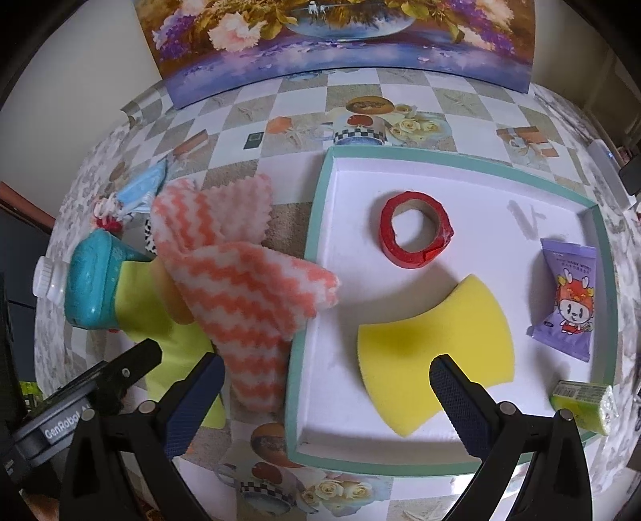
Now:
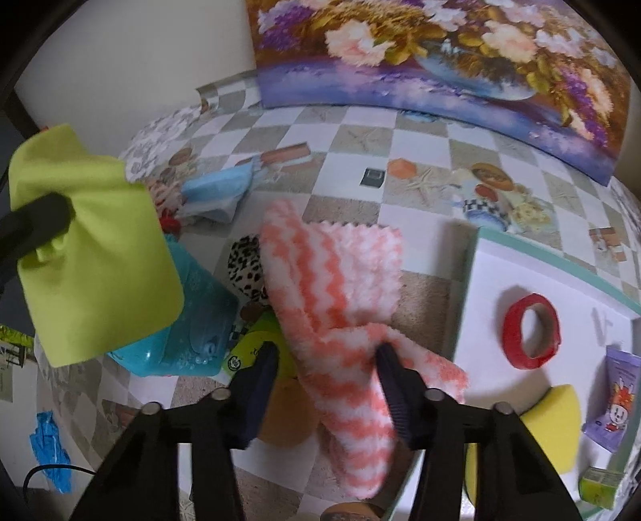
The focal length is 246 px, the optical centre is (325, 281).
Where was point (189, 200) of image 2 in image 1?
[124, 203]
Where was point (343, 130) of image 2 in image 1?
[235, 109]
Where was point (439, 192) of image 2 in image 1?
[311, 134]
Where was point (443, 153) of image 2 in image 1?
[320, 100]
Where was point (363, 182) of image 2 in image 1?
[245, 147]
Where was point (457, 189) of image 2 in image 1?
[329, 125]
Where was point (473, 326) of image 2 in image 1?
[344, 235]
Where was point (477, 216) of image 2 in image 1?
[348, 142]
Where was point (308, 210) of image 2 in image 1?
[205, 182]
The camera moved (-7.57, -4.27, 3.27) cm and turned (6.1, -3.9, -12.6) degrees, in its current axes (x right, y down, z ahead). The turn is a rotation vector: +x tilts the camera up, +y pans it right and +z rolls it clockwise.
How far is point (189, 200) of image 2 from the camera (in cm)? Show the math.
Same point in image 1: (124, 203)
Lens distortion: too large to triangulate
Depth by eye ~ 23.4 cm
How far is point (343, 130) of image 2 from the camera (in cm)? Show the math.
Same point in image 1: (235, 109)
Lens distortion: too large to triangulate
Depth by eye ~ 25.7 cm
